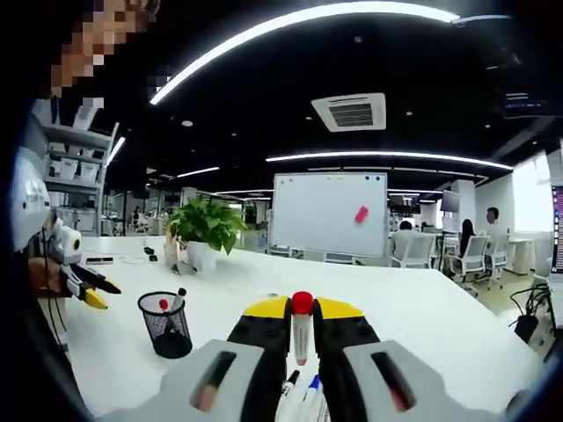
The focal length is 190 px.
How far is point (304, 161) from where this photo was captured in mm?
4740

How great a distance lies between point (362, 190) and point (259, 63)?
1.916 metres

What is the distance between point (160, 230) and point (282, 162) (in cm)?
388.1

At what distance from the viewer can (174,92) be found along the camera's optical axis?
1.946 metres

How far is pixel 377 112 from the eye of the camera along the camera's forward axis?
7.195 feet

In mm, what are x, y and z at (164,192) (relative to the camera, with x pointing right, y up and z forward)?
(-3933, 639, 4542)

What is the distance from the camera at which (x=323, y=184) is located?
1426 millimetres

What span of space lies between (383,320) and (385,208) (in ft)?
3.257

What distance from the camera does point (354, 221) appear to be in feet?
4.292

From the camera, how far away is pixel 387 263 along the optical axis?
7.709 feet

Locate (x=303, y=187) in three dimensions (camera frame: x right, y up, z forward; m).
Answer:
(0.072, 0.214, 1.487)

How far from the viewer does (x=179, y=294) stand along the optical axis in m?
0.245

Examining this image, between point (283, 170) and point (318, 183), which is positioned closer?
point (318, 183)

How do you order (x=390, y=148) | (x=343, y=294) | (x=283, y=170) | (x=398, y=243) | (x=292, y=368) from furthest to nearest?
(x=283, y=170)
(x=390, y=148)
(x=398, y=243)
(x=343, y=294)
(x=292, y=368)

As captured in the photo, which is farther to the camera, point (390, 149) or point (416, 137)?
point (390, 149)

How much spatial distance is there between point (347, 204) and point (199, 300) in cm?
115.8

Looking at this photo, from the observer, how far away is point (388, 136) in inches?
121.35

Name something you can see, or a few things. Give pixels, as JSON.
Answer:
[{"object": "red-capped marker", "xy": [302, 327]}]
